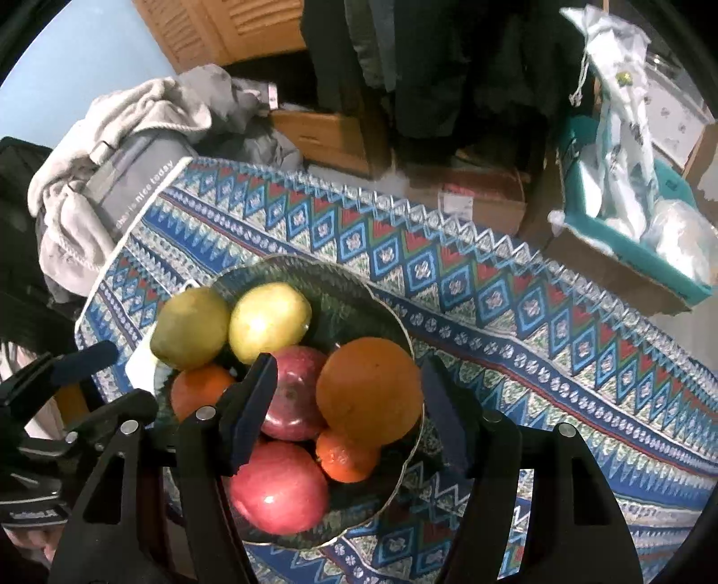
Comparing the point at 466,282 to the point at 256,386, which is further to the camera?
the point at 466,282

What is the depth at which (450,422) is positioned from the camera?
0.078 meters

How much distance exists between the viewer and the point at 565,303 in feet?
0.587

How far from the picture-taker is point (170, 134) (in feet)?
1.229

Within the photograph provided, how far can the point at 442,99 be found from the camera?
1.042 feet

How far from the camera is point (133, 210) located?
0.385 metres

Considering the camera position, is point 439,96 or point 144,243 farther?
point 144,243

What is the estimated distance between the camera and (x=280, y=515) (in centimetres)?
12.4

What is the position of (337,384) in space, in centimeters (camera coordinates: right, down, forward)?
(-0.5, 5.0, 14.3)

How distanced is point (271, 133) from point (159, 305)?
0.658 m

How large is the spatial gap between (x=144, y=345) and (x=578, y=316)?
0.467 m

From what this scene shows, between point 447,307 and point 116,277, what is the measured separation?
0.475m

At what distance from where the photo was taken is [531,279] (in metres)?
0.192

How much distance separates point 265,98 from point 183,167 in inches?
17.91

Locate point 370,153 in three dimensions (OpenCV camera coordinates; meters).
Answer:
(0.062, -0.369, 0.681)

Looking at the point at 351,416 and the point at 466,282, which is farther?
the point at 466,282

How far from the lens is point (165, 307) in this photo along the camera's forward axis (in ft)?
0.633

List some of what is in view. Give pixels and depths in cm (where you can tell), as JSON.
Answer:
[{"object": "dark glass bowl", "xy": [350, 288]}, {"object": "big orange", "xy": [370, 395], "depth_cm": 13.4}, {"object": "cloth", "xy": [538, 323], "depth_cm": 17.7}]
